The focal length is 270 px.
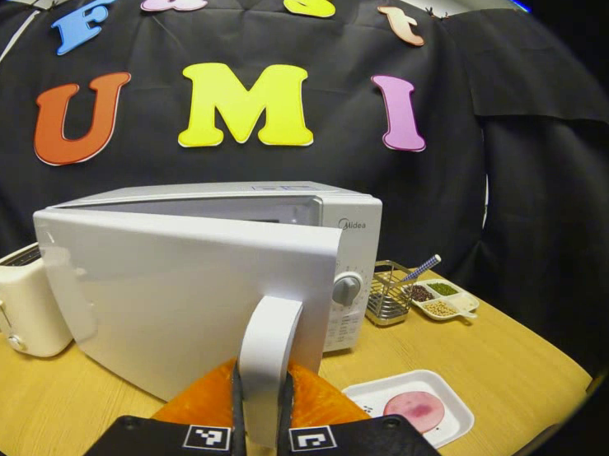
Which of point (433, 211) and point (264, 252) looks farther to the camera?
point (433, 211)

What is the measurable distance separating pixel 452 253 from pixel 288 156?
2.186 feet

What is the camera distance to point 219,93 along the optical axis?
568 millimetres

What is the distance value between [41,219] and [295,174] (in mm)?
569

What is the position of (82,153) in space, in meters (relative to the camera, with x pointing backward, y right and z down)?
(-0.457, -0.536, -0.227)

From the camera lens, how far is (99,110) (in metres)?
0.454

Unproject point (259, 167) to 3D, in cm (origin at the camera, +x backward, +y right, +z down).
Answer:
(-63.2, -10.9, -17.2)

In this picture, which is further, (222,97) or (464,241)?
(464,241)

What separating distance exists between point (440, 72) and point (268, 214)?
942 mm

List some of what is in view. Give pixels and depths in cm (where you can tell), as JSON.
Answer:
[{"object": "white toaster", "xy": [22, 309]}, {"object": "round wooden table", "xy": [30, 403]}, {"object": "white microwave", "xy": [339, 221], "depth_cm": 27.3}, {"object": "wire utensil rack", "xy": [389, 296]}, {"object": "white tray", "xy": [450, 420]}]

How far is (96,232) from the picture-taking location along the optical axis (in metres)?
0.139

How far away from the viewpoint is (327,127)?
0.663 metres

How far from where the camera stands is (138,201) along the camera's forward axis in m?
0.231

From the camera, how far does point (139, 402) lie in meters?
0.193

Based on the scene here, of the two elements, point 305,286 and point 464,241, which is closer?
point 305,286

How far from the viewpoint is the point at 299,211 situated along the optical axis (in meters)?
0.289

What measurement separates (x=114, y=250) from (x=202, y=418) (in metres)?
0.131

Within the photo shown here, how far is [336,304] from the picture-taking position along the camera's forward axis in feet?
0.991
